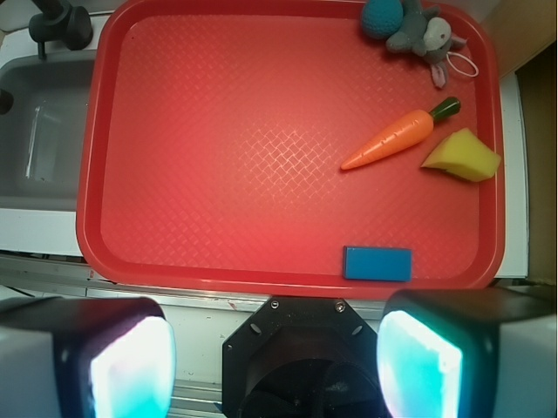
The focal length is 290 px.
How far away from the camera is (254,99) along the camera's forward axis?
0.917 ft

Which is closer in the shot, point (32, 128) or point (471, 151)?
point (471, 151)

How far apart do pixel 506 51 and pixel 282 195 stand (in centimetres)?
26.9

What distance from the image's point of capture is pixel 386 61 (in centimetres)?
28.1

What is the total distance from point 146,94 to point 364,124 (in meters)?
0.218

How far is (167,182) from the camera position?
0.903 feet

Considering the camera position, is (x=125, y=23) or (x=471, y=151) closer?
(x=471, y=151)

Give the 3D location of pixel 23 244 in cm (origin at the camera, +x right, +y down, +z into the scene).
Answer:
(-24.7, 3.2, 27.5)

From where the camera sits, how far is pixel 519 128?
10.88 inches

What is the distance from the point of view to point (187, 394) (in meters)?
0.263

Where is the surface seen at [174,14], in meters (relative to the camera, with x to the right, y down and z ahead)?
(-0.095, -0.209, 0.288)

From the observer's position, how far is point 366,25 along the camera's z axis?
0.266 metres

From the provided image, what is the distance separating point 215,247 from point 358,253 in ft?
0.427

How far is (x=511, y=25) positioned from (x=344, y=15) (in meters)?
0.164

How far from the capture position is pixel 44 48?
0.941ft

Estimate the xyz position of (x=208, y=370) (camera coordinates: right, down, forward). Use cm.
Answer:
(-5.3, 14.8, 26.5)

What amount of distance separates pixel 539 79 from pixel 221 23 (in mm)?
327

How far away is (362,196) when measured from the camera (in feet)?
0.891

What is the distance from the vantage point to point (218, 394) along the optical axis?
0.861 ft

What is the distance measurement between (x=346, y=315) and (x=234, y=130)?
20.0 cm
